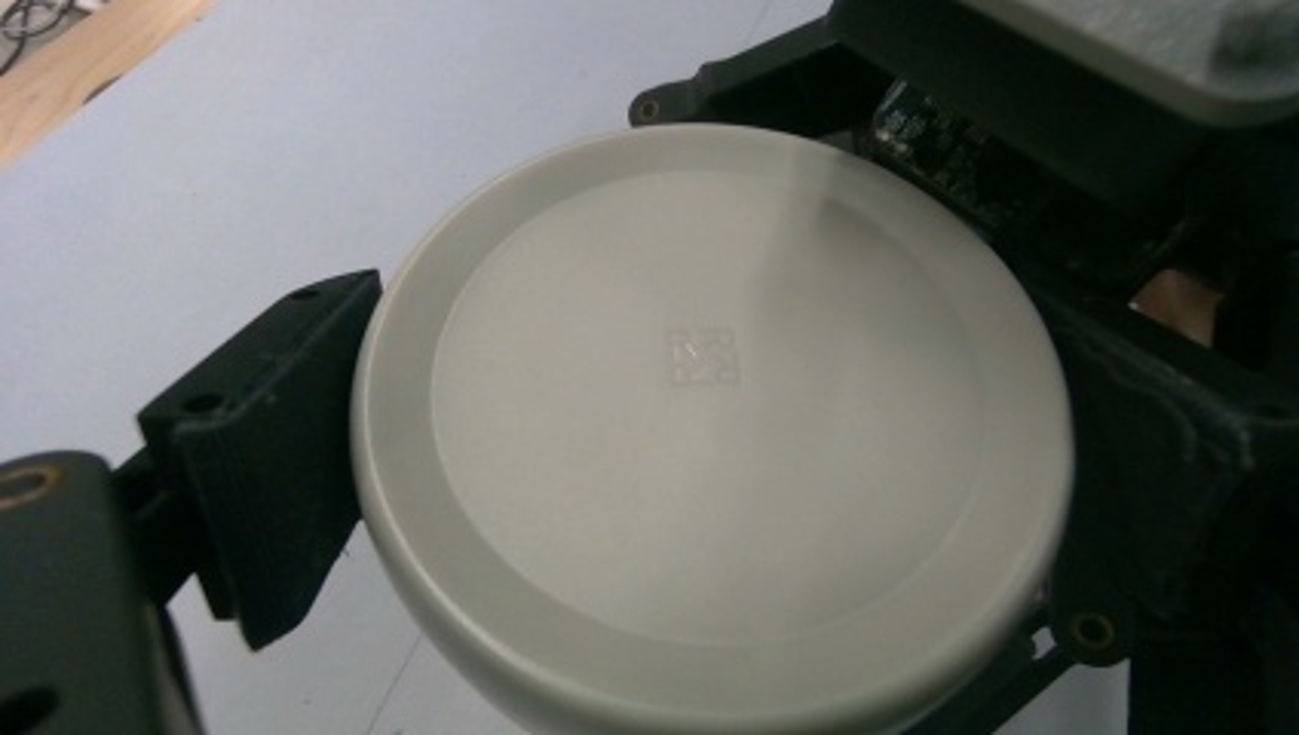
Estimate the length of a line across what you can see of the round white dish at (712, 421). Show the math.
Physical size: about 7.6 cm
Edge pixels: (353, 430), (1070, 430)
Size in the image = 1070 - 353 = 717 px
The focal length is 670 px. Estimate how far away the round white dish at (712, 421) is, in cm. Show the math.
Distance = focal length * physical size / size in the image = 670 * 7.6 / 717 = 7.1 cm
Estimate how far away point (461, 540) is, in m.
0.07
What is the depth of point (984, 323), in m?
0.08
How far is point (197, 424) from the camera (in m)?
0.06
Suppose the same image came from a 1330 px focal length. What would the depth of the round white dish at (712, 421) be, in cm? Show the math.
Distance = focal length * physical size / size in the image = 1330 * 7.6 / 717 = 14.1 cm
